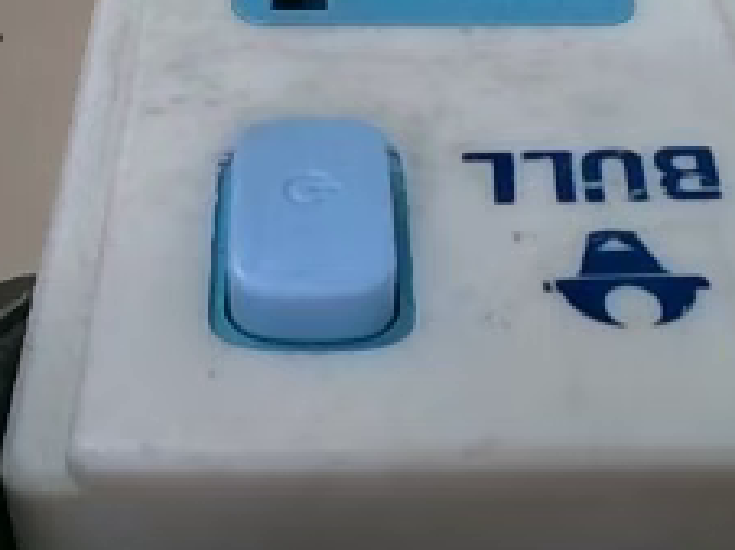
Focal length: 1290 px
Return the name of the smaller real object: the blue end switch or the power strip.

the blue end switch

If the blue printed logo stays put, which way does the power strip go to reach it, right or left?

right

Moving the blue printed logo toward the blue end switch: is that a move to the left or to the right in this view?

left

